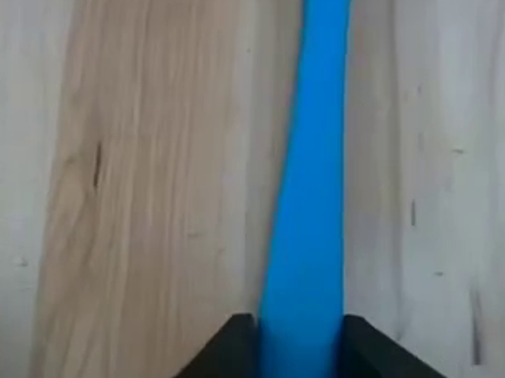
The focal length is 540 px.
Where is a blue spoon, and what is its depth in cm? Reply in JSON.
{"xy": [301, 303], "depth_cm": 10.7}
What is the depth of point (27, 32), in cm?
12.5
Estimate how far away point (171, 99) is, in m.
0.12
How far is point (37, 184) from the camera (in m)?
0.12
